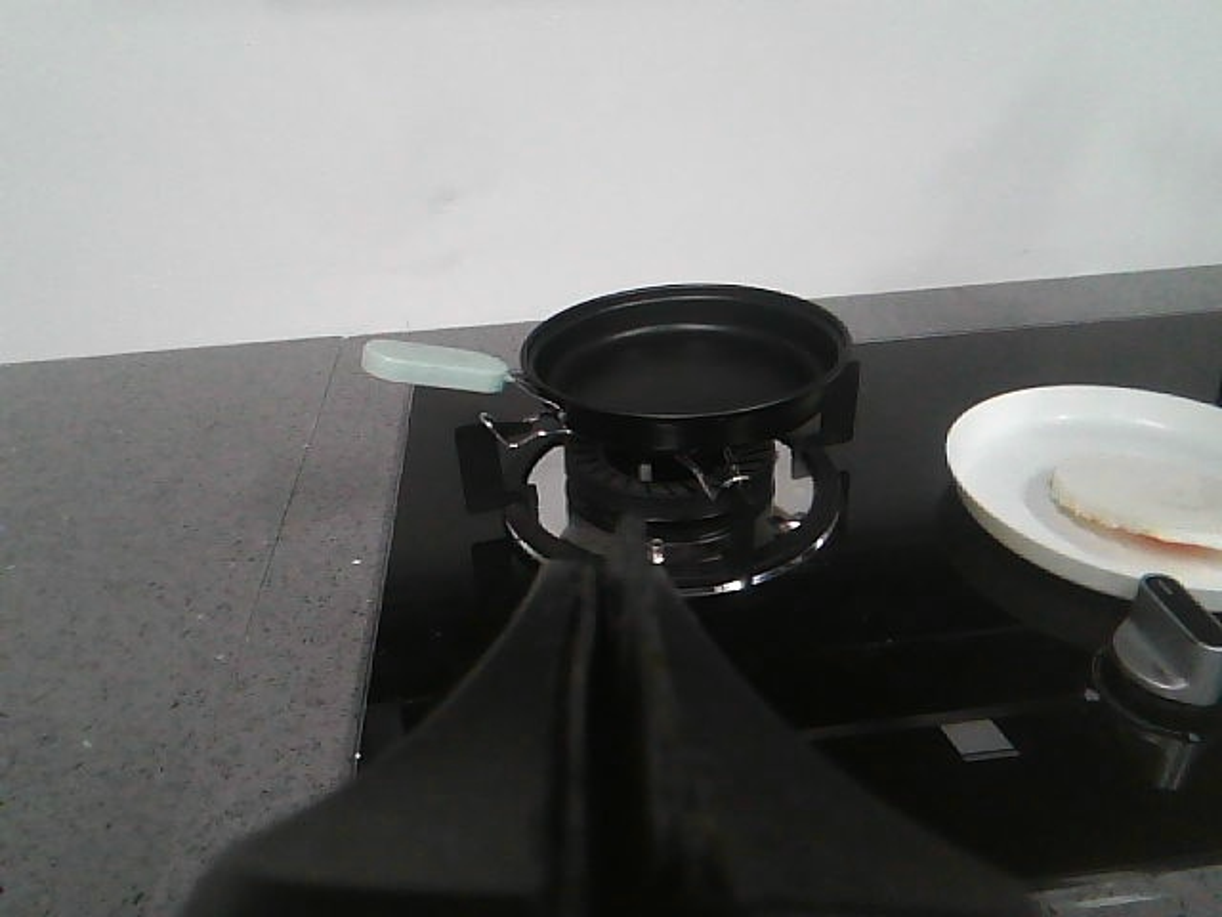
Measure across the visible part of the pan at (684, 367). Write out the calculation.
Real span ≈ 19.8 cm
Edges: (436, 386), (851, 355)
Apparent span = √((851 - 436)² + (386 - 355)²) = 416 px
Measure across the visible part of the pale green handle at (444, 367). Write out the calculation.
Real span ≈ 6.5 cm
Edges: (364, 356), (509, 376)
Apparent span = √((509 - 364)² + (376 - 356)²) = 146 px
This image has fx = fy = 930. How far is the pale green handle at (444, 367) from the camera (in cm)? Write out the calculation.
Distance = focal length · real span / apparent span = 930 · 6.5 / 146 = 41.4 cm
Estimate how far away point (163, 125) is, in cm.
64.1
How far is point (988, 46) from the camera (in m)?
0.687
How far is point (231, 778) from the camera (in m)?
0.359
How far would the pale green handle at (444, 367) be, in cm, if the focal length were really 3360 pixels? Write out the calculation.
Distance = focal length · real span / apparent span = 3360 · 6.5 / 146 = 149.6 cm
